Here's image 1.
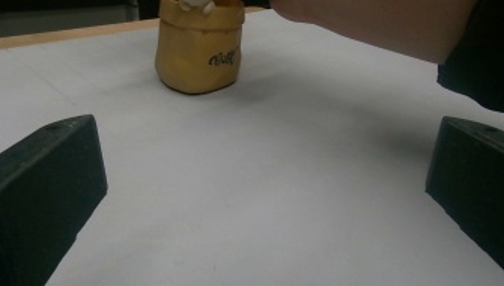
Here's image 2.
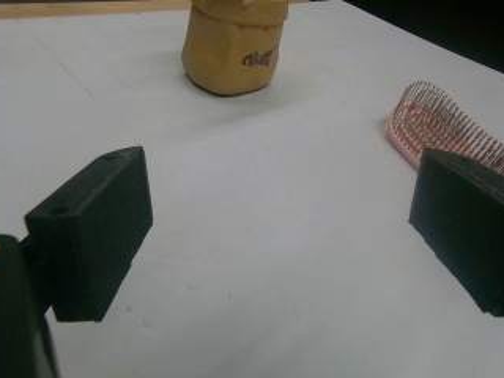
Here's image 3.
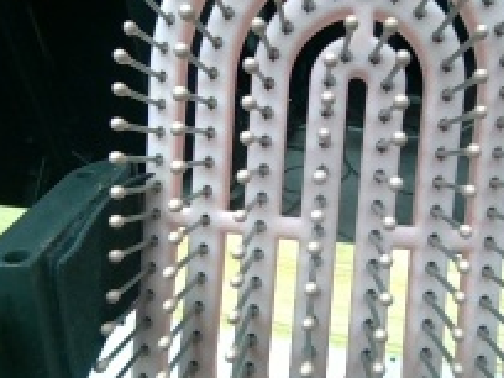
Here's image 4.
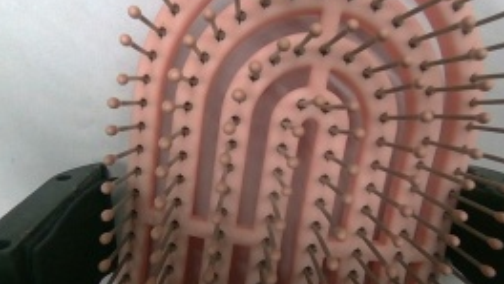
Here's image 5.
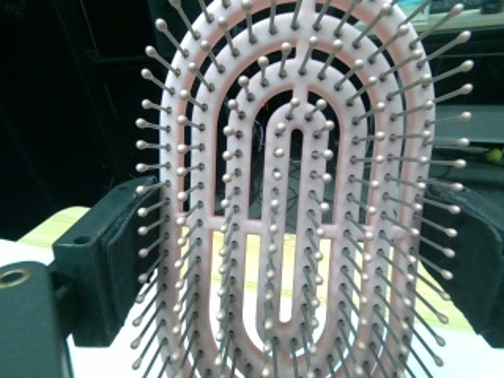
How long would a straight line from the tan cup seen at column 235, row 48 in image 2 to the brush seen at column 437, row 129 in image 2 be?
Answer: Approx. 0.180 m.
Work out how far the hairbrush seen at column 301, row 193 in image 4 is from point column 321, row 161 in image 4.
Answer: Approx. 0.007 m.
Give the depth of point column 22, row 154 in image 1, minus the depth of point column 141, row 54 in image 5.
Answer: -1.122 m.
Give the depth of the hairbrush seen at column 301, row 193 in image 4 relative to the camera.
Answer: Approx. 0.077 m.
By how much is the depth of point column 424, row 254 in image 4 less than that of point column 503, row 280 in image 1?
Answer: 0.097 m.
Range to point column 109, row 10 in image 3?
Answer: Approx. 1.194 m.
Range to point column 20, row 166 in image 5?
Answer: Approx. 1.126 m.
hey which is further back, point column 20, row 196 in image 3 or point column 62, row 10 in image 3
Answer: Point column 20, row 196 in image 3.
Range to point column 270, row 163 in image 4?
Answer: Approx. 0.075 m.
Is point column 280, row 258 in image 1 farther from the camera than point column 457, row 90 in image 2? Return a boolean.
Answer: False
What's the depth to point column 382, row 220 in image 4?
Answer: Approx. 0.078 m.
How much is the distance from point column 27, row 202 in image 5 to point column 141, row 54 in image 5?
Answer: Approx. 0.633 m.
